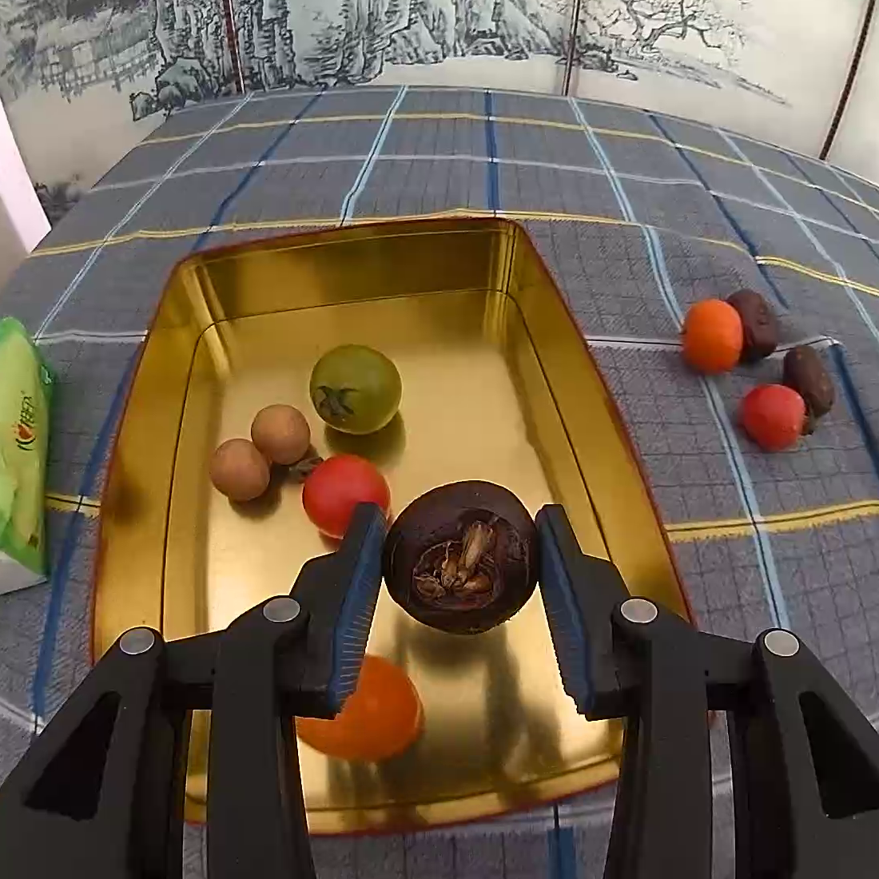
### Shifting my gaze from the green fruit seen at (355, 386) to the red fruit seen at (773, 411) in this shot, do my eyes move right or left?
Right

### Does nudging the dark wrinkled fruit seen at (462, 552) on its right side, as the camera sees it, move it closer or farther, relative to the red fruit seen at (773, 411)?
Farther

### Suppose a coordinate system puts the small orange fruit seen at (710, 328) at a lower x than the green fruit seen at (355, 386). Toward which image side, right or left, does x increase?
Left

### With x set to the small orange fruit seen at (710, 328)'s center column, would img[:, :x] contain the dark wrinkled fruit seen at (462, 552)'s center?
Yes

